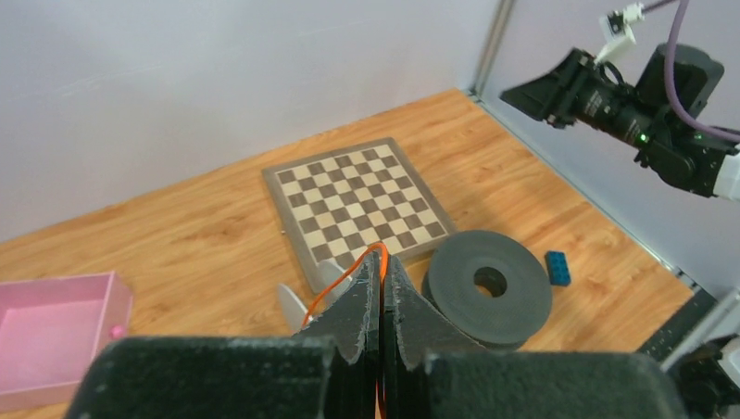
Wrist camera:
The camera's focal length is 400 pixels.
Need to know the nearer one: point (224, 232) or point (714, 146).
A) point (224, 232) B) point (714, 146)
B) point (714, 146)
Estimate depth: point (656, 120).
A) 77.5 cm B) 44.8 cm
B) 44.8 cm
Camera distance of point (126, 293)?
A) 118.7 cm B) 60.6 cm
B) 60.6 cm
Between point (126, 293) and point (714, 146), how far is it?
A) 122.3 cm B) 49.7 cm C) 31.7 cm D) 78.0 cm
D) 78.0 cm
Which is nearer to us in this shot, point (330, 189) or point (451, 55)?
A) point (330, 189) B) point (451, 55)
A) point (330, 189)
